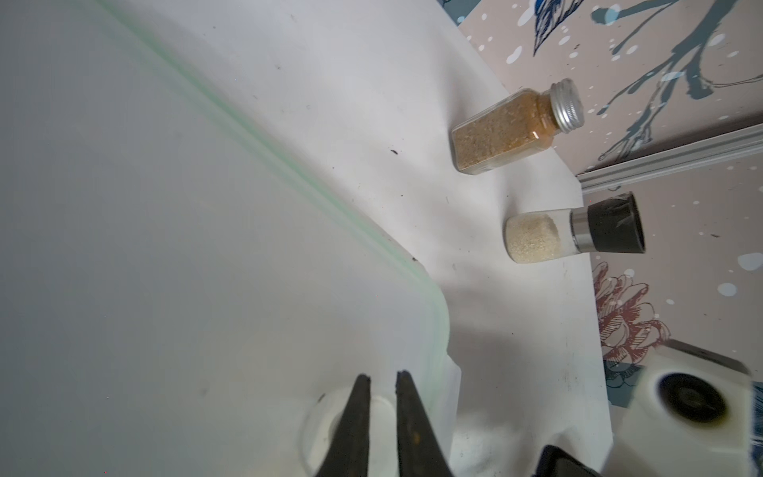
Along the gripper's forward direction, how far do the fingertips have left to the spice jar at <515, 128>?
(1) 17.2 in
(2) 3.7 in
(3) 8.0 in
(3) 8.0 in
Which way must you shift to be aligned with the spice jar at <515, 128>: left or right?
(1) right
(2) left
(1) right
